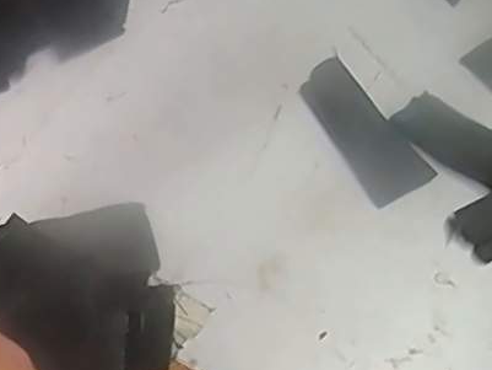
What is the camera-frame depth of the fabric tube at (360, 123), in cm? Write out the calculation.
Edge pixels: (310, 73), (412, 192)
Physical size parallel to the image plane ≈ 10.4 cm
Apparent size = √((412 - 310)² + (192 - 73)²) = 157 px
Focal length ≈ 690 px
Depth = focal length · physical size / apparent size = 690 · 10.4 / 157 = 45.7 cm
